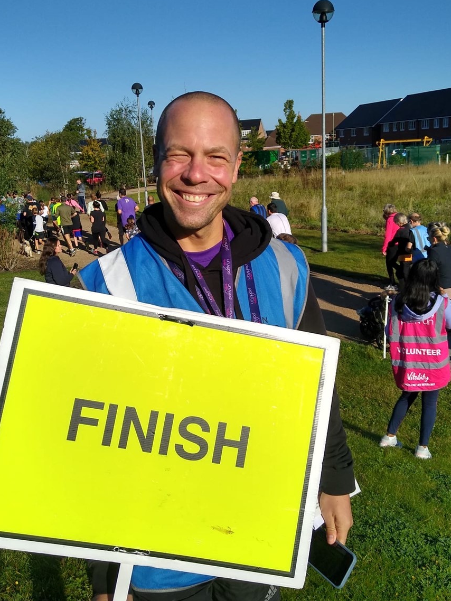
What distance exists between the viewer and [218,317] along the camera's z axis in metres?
1.56

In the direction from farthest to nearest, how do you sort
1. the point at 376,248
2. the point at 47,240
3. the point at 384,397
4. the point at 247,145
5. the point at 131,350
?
1. the point at 247,145
2. the point at 376,248
3. the point at 47,240
4. the point at 384,397
5. the point at 131,350

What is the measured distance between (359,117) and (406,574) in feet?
261

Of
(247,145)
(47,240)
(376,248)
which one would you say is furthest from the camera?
(247,145)

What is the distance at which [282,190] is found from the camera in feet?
99.0

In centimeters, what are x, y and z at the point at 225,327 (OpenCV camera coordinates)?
(0, 8, 155)

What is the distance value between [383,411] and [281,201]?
7008 millimetres

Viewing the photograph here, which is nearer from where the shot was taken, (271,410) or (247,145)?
(271,410)

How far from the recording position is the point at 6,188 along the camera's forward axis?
1737 centimetres

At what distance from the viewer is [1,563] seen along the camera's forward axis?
147 inches

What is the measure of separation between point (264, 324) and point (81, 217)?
86.5ft

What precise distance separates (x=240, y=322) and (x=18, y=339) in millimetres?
607

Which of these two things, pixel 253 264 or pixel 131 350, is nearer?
pixel 131 350

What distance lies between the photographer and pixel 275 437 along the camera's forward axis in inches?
62.8

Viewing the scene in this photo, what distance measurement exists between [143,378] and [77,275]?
1.48 feet

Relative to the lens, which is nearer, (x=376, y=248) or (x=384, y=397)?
(x=384, y=397)

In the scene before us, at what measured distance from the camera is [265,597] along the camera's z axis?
207 cm

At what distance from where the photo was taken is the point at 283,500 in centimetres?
160

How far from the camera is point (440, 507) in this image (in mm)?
4531

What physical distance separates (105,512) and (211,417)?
38 centimetres

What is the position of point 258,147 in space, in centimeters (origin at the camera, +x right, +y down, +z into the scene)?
(364, -1689, 6134)

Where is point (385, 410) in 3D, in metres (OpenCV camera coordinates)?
(1.88, 1.28, 6.60)

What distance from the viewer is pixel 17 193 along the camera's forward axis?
76.9ft
